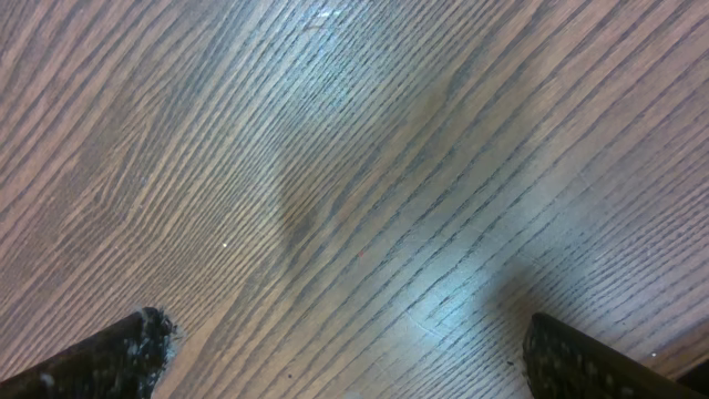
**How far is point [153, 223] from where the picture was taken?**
About 195 mm

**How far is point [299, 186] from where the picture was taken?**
About 183 mm

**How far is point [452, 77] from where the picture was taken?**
About 164 mm

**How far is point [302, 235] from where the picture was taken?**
About 190 mm

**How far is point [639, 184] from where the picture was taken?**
About 170 mm

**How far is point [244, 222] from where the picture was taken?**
About 191 mm

